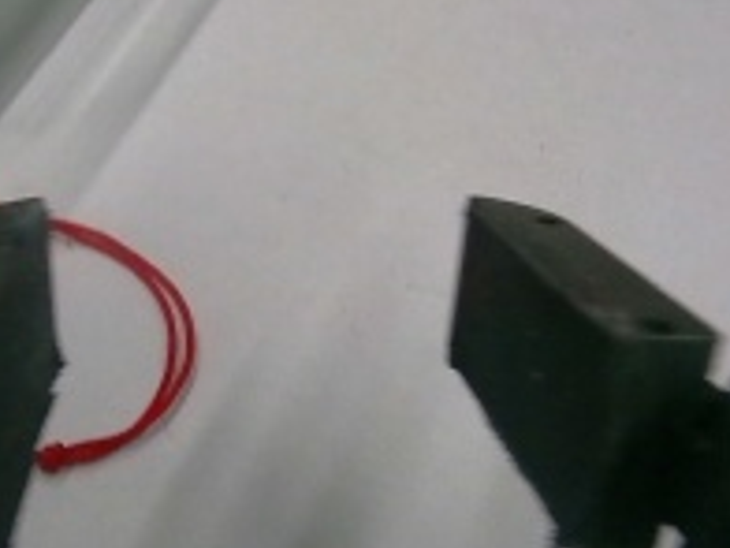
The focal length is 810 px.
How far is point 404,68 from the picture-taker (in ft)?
0.574

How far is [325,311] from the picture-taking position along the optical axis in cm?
14.5

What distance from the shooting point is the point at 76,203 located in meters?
0.149

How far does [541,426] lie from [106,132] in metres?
0.109

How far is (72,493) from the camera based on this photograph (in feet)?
0.400

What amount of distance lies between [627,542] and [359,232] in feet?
0.271

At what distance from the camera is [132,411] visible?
0.427ft

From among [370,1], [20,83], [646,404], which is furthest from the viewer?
[370,1]

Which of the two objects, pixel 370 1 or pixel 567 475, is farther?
pixel 370 1

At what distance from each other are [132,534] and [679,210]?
11.6 centimetres

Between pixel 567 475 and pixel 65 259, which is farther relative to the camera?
pixel 65 259

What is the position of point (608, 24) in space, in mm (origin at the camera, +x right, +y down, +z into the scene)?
(51, -53, 188)

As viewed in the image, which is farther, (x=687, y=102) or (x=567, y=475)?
(x=687, y=102)

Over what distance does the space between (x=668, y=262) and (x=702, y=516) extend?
0.288ft

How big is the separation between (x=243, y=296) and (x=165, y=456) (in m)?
0.032

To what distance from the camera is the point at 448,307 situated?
14.8 centimetres

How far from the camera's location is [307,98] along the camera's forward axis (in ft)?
0.552

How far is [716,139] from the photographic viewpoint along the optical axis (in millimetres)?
175

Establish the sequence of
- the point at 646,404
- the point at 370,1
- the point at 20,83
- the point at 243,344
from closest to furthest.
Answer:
1. the point at 646,404
2. the point at 243,344
3. the point at 20,83
4. the point at 370,1

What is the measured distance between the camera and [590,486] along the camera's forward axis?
0.081 metres

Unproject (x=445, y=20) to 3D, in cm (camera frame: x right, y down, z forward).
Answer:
(1.6, -5.4, 18.3)

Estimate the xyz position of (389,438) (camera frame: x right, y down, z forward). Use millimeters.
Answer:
(3, 27, 135)

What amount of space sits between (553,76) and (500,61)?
11 mm
